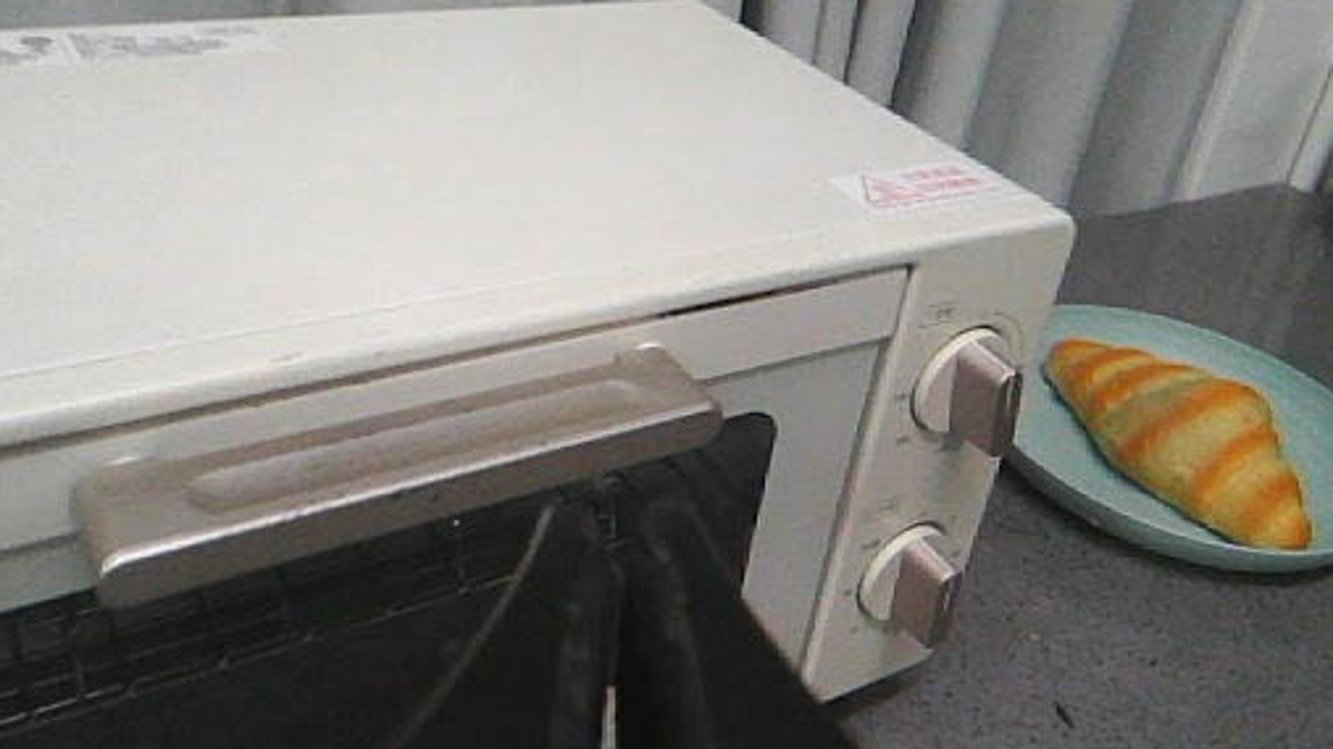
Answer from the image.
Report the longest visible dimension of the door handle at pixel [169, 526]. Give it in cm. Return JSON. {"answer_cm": 12.8}
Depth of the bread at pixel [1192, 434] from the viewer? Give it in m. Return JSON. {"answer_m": 0.580}
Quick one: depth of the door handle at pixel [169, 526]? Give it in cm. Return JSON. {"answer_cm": 23.2}
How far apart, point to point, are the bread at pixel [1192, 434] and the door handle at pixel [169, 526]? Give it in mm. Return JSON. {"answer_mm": 483}
